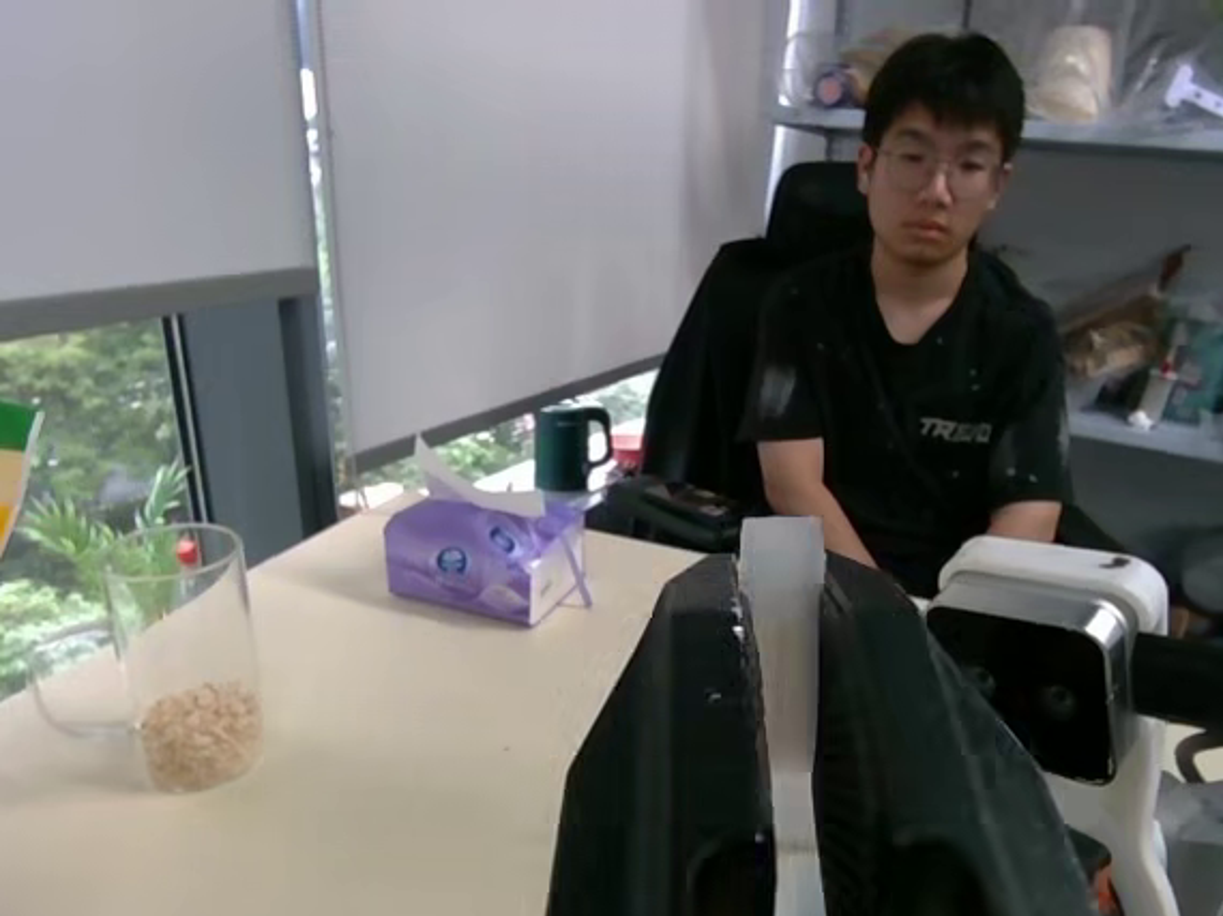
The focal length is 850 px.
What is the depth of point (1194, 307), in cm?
139.4
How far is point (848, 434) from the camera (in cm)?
109.0
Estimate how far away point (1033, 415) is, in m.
1.063
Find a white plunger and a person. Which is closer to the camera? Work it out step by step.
White plunger: at (779, 642), depth ≈ 9.2 cm
Person: at (925, 408), depth ≈ 106.7 cm
Comparison: 9.2 < 106.7
Answer: white plunger
